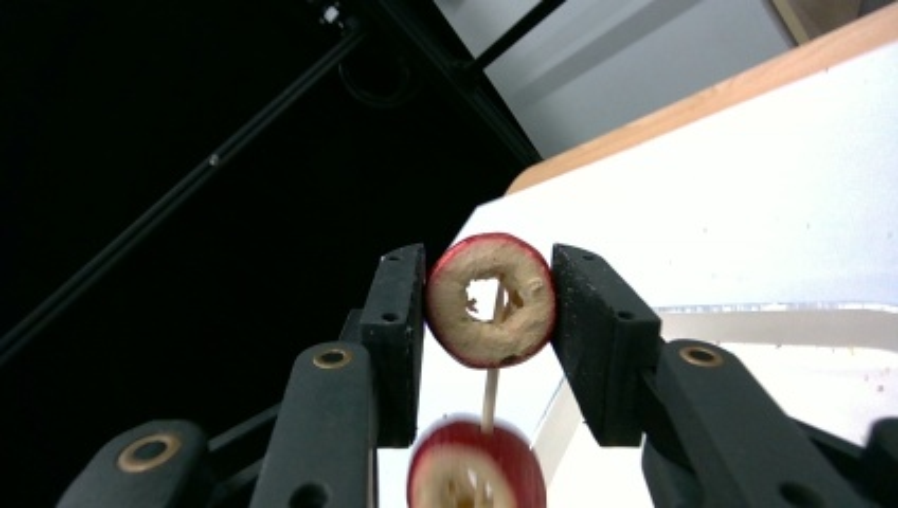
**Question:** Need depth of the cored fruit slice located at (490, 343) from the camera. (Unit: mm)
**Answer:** 89

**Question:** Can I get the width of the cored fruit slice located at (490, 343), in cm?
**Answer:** 2.5

